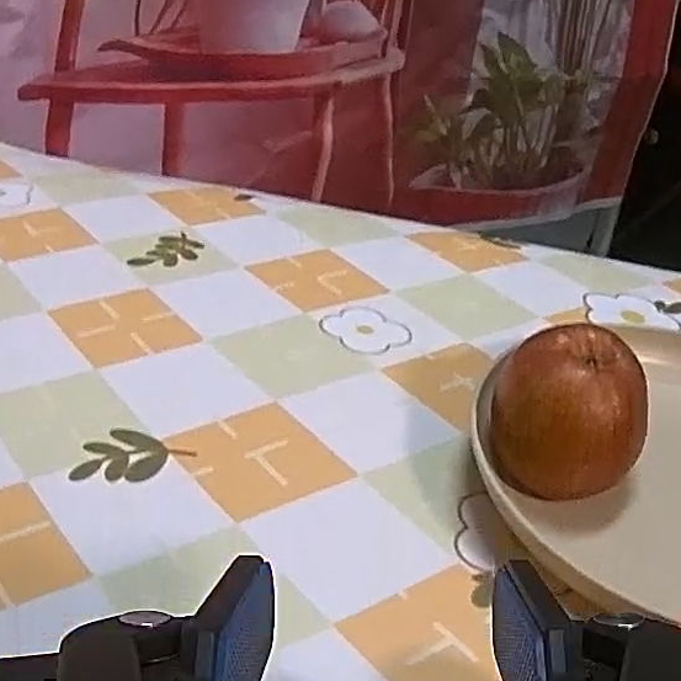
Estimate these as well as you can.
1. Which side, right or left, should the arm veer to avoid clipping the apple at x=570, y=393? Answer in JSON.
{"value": "left"}
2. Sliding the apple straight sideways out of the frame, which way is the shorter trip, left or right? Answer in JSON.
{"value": "right"}
